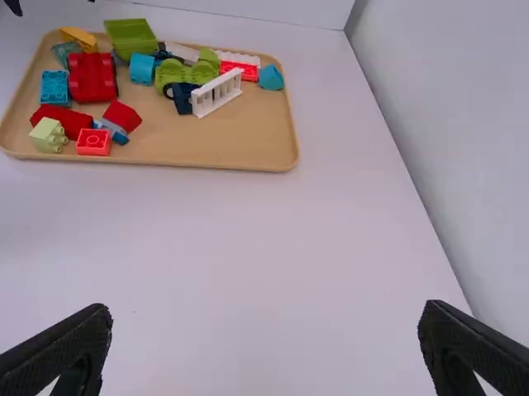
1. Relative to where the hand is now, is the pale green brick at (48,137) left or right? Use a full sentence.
Horizontally, the pale green brick at (48,137) is offset from the gripper to the left.
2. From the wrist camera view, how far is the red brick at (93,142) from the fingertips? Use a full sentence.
From the fingertips, the distance to the red brick at (93,142) comes to 38.3 centimeters.
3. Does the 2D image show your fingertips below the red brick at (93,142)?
Yes.
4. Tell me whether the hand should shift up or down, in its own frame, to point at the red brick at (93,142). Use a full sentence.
To aim directly at the red brick at (93,142), the end effector must shift, in its own frame, down.
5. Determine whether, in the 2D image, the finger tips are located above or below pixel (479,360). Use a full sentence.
In the 2D image, the finger tips are above pixel (479,360).
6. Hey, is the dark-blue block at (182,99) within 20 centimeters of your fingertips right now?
No.
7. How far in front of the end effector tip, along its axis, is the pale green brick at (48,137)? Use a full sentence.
The approach-axis offset between the TCP and the pale green brick at (48,137) is 29.4 centimeters.
